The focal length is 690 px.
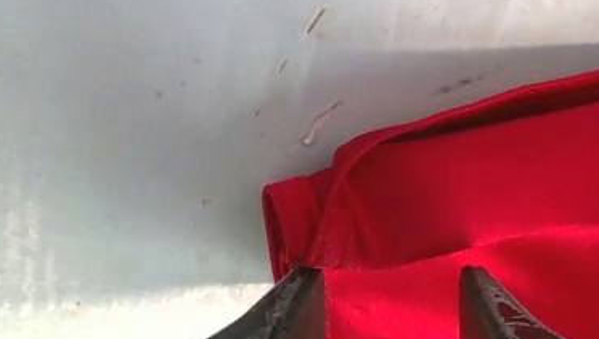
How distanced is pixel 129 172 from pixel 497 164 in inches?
3.01

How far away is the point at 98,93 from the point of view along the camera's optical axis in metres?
0.122

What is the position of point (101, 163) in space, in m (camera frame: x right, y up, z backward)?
(-0.034, 0.001, -0.128)

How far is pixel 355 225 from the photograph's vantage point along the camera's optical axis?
14.6 cm

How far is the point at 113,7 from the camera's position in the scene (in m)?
0.116

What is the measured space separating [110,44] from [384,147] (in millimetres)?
56

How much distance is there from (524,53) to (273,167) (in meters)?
0.059

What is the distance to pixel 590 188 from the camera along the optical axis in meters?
0.159

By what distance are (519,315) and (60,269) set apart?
0.084 meters

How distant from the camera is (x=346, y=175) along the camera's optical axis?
0.142 m

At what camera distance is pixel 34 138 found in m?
0.122

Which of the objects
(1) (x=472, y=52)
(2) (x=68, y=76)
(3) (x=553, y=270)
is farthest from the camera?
(3) (x=553, y=270)

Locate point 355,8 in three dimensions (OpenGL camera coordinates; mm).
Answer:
(11, 30, -129)

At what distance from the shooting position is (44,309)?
138mm

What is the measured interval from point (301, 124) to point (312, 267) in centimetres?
3.0

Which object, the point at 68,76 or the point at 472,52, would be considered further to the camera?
the point at 472,52

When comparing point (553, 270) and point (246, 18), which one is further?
point (553, 270)

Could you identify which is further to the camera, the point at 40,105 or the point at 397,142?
the point at 397,142

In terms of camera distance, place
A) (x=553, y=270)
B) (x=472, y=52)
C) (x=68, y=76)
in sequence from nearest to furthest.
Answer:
(x=68, y=76) < (x=472, y=52) < (x=553, y=270)

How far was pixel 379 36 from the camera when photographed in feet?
0.435

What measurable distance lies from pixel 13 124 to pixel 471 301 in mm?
82

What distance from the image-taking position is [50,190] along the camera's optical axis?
0.417 ft

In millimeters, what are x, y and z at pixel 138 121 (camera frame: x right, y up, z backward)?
(-28, 8, -126)
